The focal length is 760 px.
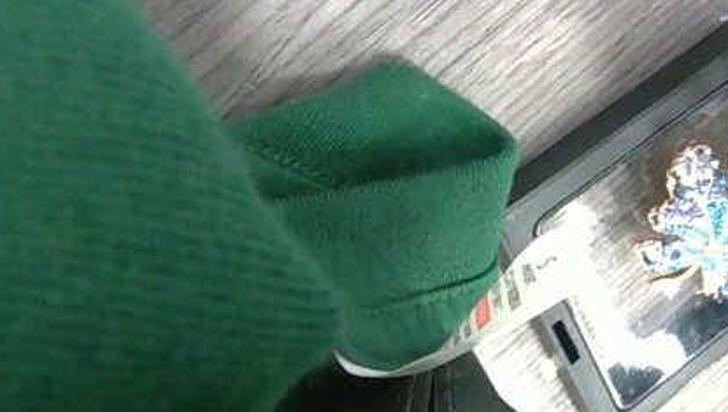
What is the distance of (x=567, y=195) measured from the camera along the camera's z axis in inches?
5.48

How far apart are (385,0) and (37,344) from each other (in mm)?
81

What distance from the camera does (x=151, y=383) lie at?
0.070m

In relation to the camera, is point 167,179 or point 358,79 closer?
point 167,179

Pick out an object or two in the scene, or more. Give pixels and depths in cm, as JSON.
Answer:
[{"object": "brooch", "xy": [725, 206], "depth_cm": 14.5}]

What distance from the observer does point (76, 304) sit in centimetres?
6.6

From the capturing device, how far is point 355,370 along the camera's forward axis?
0.110 m

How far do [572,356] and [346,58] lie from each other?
2.98 inches

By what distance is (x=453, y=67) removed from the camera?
13.2 centimetres

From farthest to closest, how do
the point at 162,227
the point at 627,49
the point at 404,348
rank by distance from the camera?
the point at 627,49
the point at 404,348
the point at 162,227

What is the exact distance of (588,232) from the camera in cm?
14.3

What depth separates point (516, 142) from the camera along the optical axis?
0.423ft

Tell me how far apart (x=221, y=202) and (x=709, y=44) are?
0.112 metres

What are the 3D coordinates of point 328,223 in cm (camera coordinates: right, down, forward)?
(-0.5, 0.3, 11.8)

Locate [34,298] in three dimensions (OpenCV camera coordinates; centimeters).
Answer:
(-2.7, 0.8, 6.4)

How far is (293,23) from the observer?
4.77 inches
